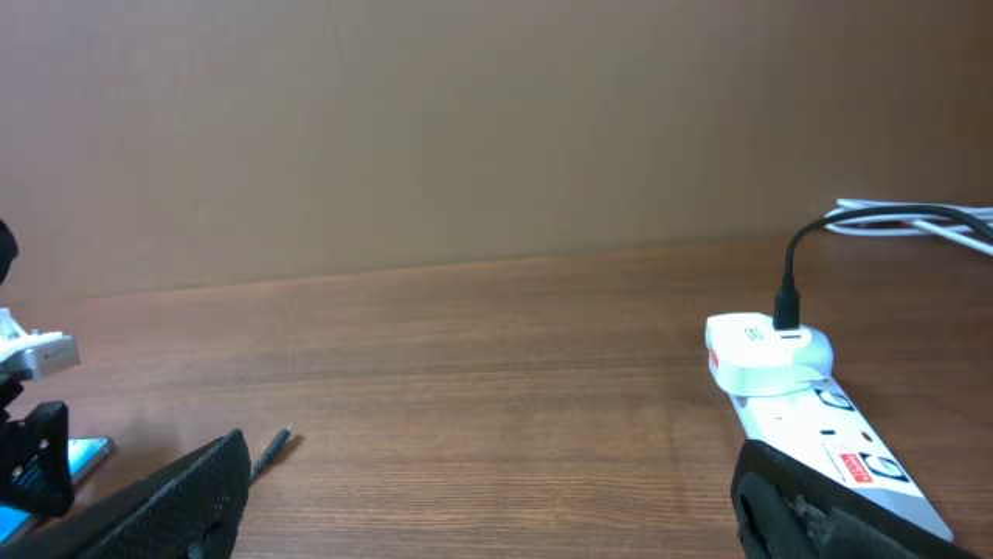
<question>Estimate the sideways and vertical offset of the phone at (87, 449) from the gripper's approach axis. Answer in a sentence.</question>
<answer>The alignment correction needed for the phone at (87, 449) in the tool frame is 32.0 cm left and 21.5 cm down.</answer>
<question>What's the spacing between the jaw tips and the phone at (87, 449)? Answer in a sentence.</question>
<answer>Right now, the phone at (87, 449) is 44.7 cm from the gripper tips.</answer>
